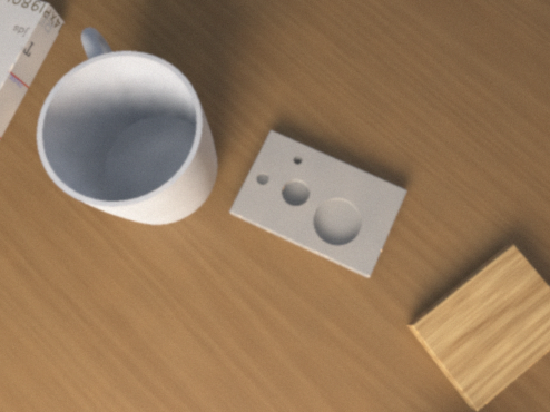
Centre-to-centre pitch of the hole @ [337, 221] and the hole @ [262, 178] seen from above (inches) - 2in
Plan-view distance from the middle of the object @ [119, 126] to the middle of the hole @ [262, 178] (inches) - 3in
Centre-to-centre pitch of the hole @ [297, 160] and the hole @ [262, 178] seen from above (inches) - 1in
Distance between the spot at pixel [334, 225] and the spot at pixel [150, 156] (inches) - 5in
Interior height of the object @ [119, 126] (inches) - 3in
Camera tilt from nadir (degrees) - 12 deg
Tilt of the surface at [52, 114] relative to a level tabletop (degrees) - 89 deg
